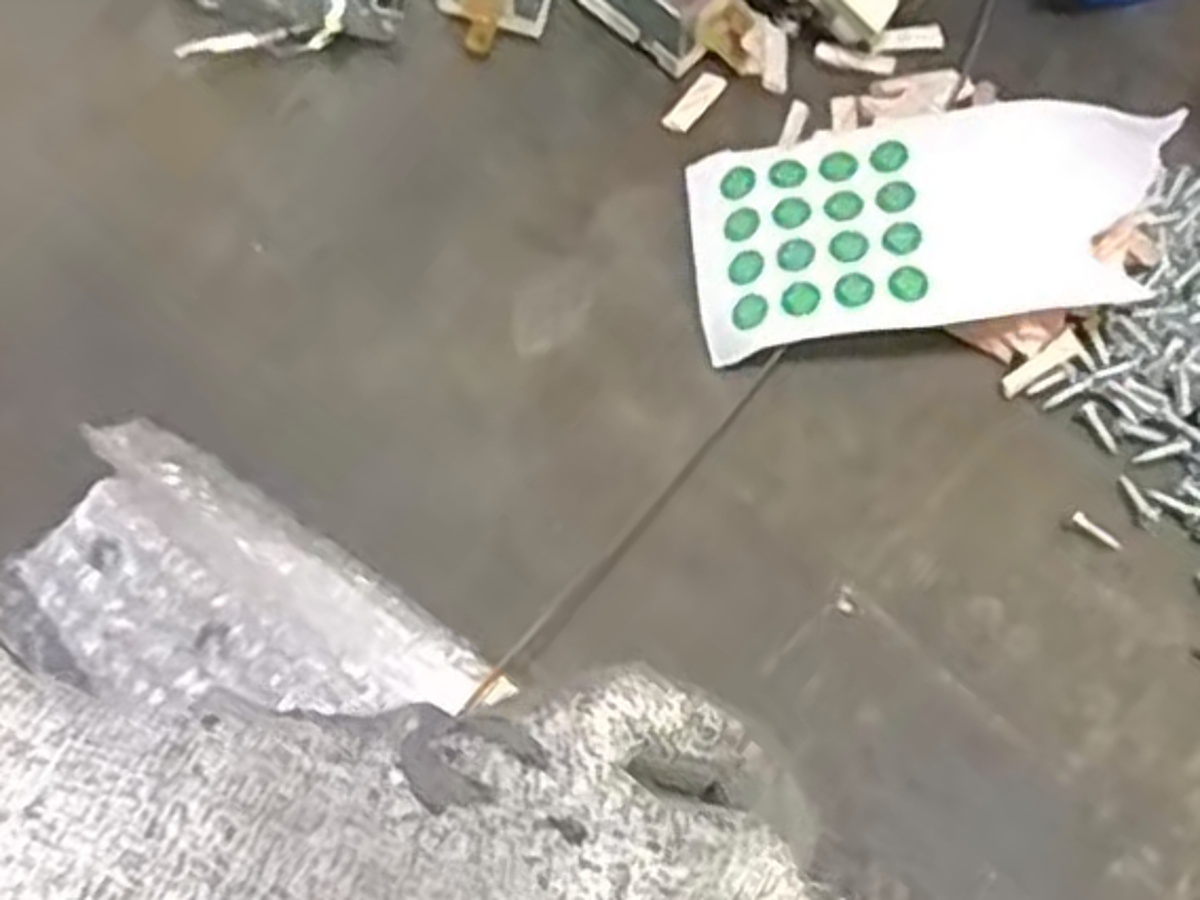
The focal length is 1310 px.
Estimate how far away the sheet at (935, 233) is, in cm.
33.1
